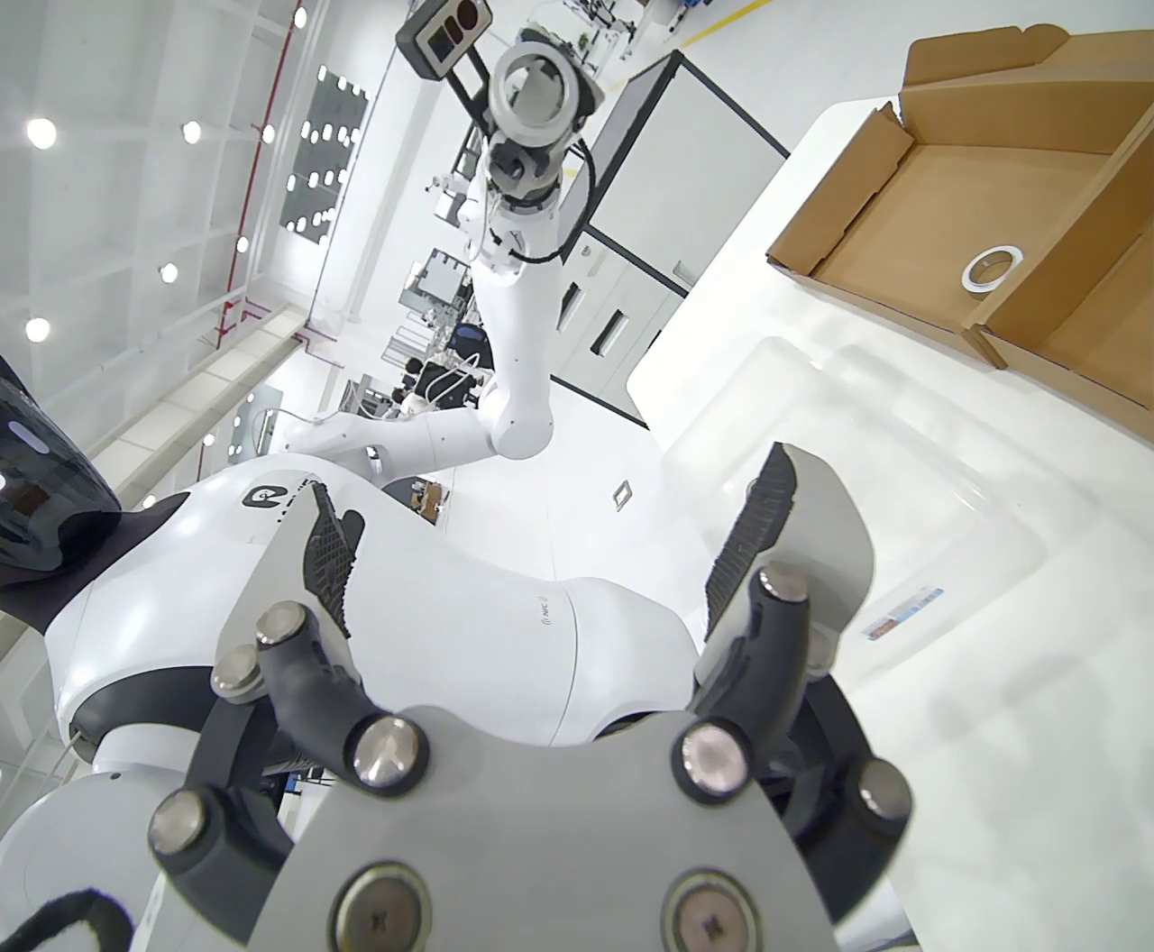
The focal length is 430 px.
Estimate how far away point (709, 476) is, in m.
0.614
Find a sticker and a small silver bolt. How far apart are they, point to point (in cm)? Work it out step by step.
Sticker: at (911, 606), depth: about 33.2 cm
Small silver bolt: at (178, 821), depth: about 5.7 cm
Gap in the image plane: about 35.1 cm
Depth gap = 33.2 - 5.7 = 27.5 cm
Total distance = sqrt(gap in the image plane^2 + depth gap^2) = sqrt(35.1^2 + 27.5^2) = 44.6 cm
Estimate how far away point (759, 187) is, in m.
0.964
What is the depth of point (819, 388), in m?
0.495
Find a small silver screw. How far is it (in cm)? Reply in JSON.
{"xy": [386, 748], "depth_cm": 5.7}
